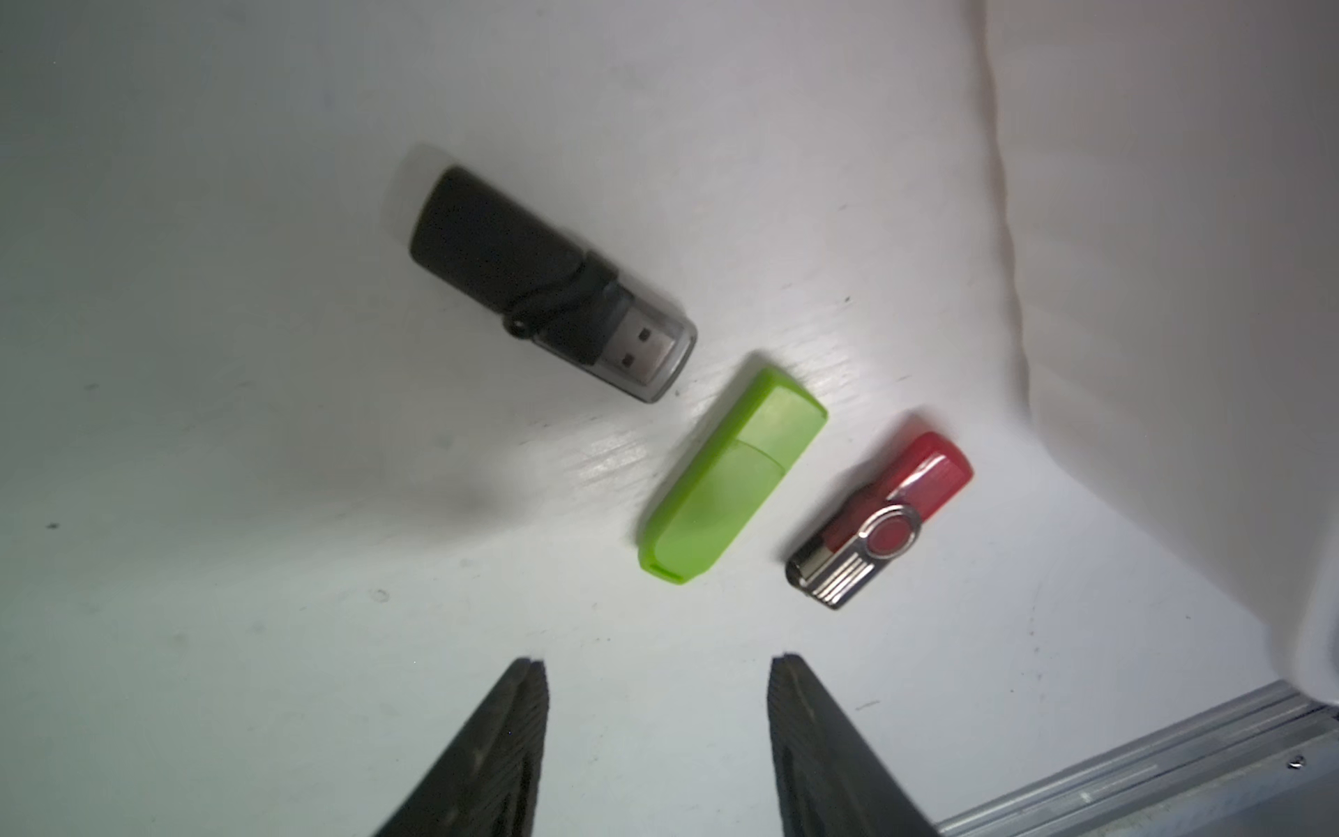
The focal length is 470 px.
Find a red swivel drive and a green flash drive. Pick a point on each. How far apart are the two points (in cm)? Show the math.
Red swivel drive: at (880, 521), depth ≈ 12.3 cm
Green flash drive: at (733, 474), depth ≈ 11.1 cm
Difference across the image ≈ 4.3 cm
Depth difference = 12.3 - 11.1 = 1.2 cm
Total distance = sqrt(difference across the image^2 + depth difference^2) = sqrt(4.3^2 + 1.2^2) = 4.5 cm
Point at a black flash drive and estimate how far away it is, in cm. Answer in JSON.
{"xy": [537, 279], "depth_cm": 8.6}
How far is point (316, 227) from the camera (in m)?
0.083
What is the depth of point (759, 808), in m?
0.198
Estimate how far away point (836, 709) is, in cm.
7.7
